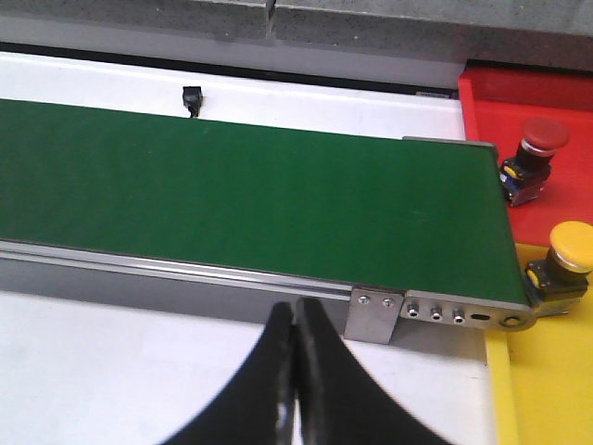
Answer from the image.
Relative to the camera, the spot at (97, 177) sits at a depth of 351mm.
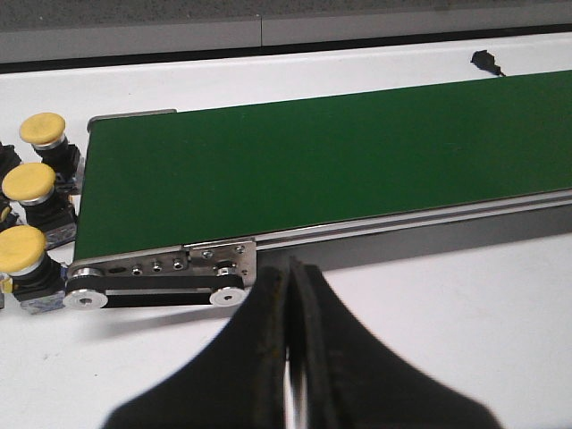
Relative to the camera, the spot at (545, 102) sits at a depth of 432mm.
